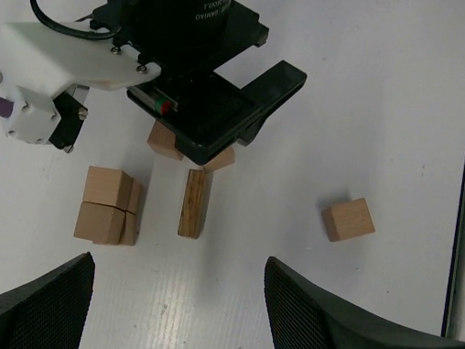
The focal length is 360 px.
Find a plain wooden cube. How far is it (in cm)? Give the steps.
Pixel: (348, 220)
Opposite edges: (326, 226), (370, 214)
Span in pixels = sqrt((370 - 326)**2 + (226 - 214)**2) = 46 px
Physical span ~ 3.6 cm
Depth = focal length * physical span / span in pixels = 360 * 3.6 / 46 = 28.2 cm
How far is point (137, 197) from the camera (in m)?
0.344
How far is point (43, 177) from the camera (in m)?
0.365
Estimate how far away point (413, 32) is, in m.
0.337
